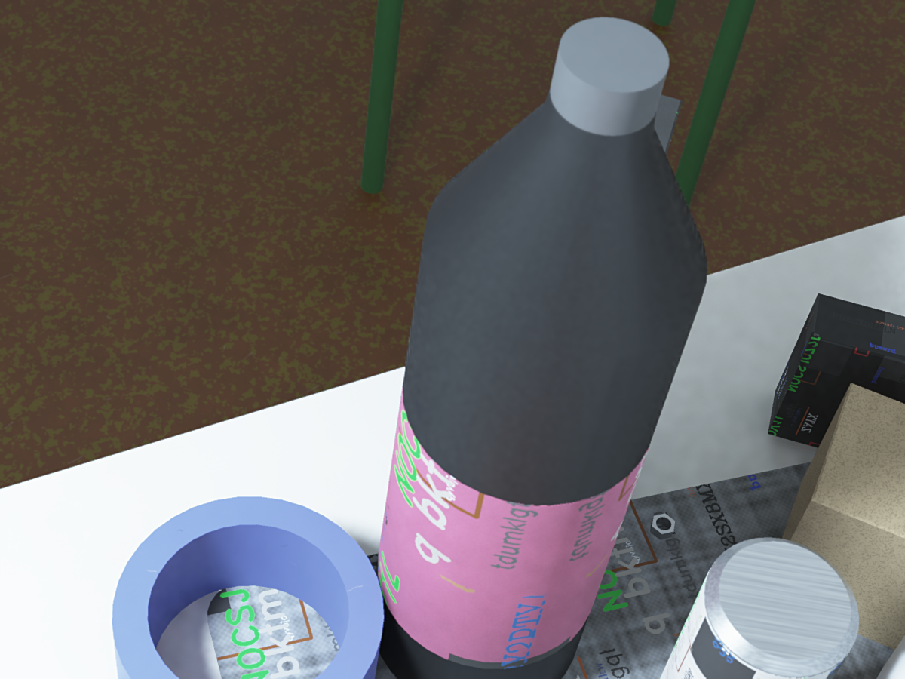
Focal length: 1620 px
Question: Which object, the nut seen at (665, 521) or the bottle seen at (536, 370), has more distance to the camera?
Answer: the nut

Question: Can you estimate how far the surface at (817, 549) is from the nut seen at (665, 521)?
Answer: 7.7 cm

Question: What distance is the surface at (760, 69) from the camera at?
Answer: 223.2 cm

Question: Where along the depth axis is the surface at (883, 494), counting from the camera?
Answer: 64.8 cm

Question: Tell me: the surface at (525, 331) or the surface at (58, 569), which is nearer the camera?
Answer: the surface at (525, 331)

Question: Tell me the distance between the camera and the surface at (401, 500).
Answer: 57.8 cm

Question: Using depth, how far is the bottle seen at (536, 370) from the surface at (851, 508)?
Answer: 22.0 cm

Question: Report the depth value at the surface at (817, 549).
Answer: 66.3 cm

